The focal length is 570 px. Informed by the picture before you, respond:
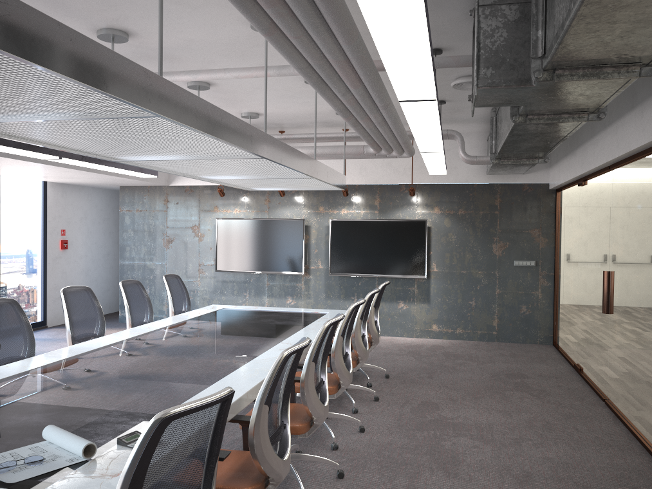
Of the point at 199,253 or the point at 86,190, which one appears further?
the point at 86,190

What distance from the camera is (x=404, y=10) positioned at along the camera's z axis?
6.15 feet

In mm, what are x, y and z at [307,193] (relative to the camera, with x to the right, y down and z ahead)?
(-309, -877, 9784)

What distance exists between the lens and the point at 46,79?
2.27m

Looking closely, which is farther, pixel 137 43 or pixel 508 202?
pixel 508 202

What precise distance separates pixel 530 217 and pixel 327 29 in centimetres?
673

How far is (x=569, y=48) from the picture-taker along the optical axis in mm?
2918

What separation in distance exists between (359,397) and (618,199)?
3.26 m

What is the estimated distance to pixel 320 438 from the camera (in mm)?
4767

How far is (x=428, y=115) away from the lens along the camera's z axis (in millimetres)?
3526

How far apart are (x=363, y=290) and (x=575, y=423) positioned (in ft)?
15.5

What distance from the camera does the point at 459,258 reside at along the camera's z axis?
30.3 ft

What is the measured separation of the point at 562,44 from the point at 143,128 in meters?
2.31

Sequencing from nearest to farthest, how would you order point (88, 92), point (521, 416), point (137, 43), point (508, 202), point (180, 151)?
point (88, 92)
point (180, 151)
point (137, 43)
point (521, 416)
point (508, 202)

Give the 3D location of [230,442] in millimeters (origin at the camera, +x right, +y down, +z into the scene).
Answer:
(-780, 1615, 4638)

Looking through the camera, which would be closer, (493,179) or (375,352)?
(375,352)

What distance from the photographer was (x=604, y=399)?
5.89 m

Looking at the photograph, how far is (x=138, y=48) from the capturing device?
5.12m

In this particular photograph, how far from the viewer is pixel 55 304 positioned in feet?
33.4

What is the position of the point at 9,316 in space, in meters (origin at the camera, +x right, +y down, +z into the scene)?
(-2.52, 0.58, 4.53)

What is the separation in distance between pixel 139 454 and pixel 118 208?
36.2 feet

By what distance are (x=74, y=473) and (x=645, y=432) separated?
4.42m

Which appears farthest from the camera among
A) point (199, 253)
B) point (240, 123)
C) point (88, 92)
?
point (199, 253)
